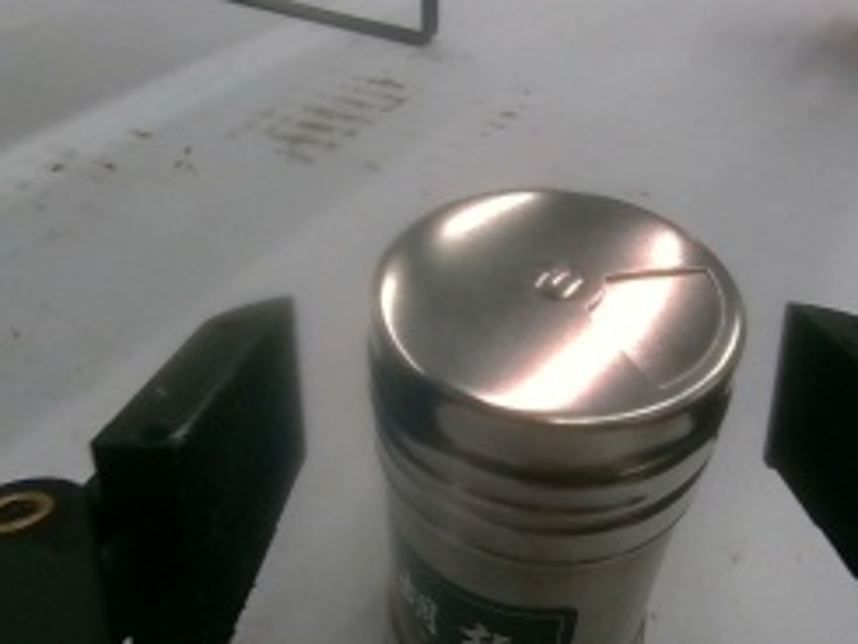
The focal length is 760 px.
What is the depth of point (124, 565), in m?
0.070
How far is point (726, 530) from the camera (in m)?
0.152
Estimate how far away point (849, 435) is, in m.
0.088
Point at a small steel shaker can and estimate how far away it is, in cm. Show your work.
Location: (558, 334)
Edge pixels: (383, 465), (702, 465)
Span in the image = 702 - 383 = 319 px
Physical span ~ 3.5 cm
Distance from the camera = focal length * physical span / span in the image = 760 * 3.5 / 319 = 8.3 cm
